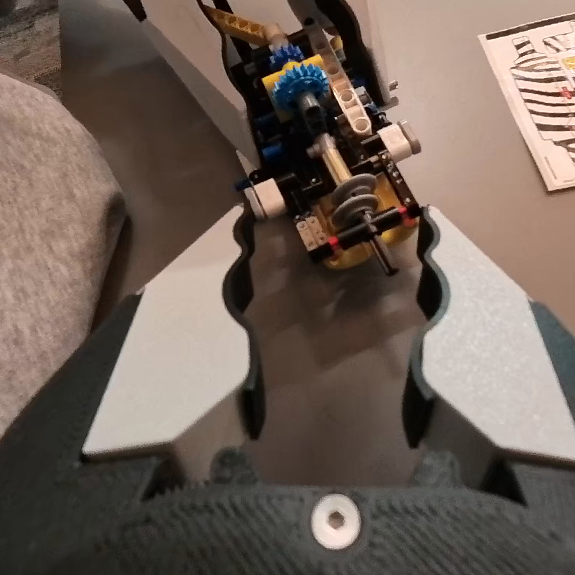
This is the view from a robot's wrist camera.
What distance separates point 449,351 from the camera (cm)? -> 7.6
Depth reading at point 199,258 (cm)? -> 10.6
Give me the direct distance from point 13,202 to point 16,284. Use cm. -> 3.8
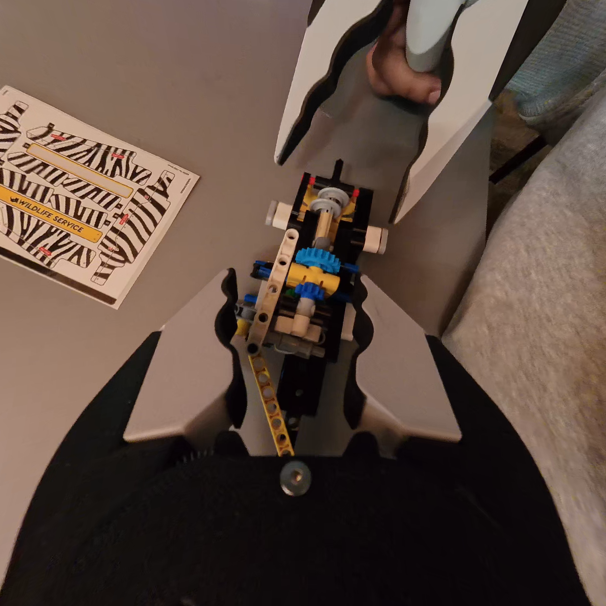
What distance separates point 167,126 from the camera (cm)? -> 18.8
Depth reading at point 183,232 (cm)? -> 17.5
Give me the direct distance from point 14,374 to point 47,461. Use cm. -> 5.2
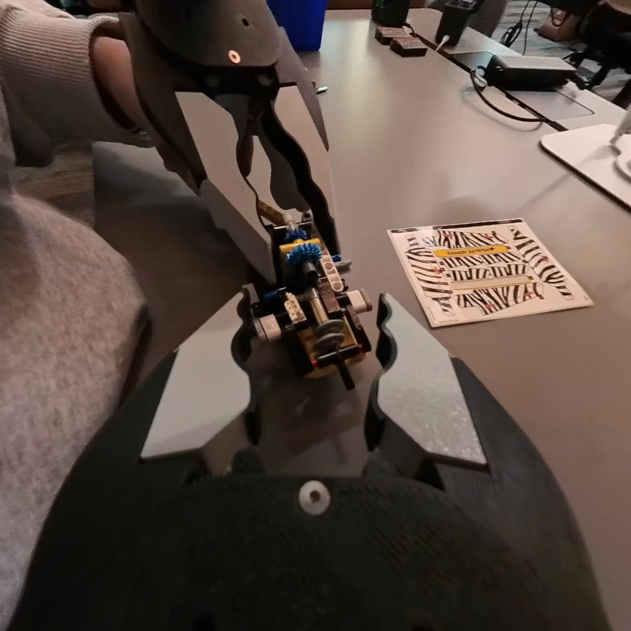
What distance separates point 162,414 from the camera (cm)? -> 6.9
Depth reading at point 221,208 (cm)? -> 13.9
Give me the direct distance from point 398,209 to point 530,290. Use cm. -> 13.6
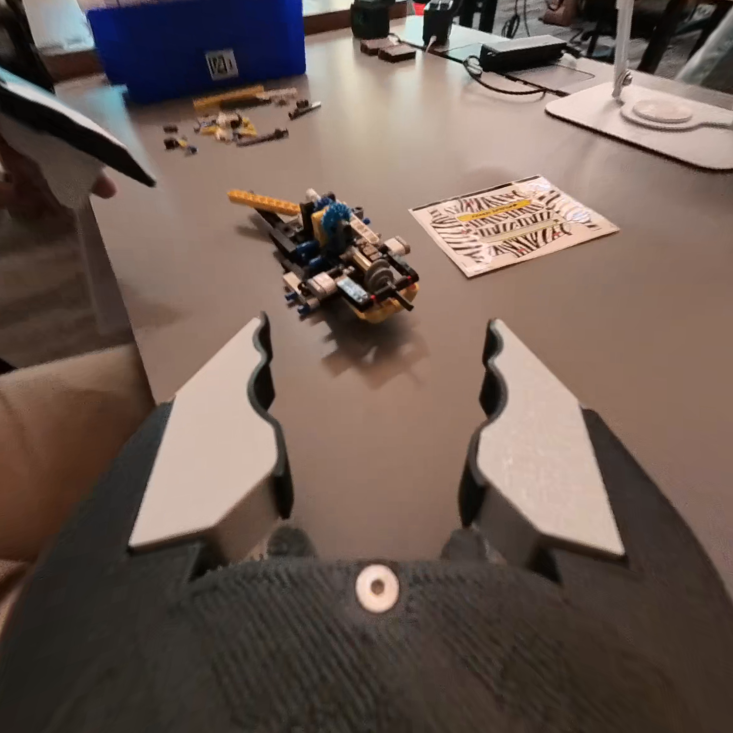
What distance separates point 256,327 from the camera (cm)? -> 12.1
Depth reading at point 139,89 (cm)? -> 48.2
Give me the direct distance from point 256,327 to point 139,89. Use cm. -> 59.2
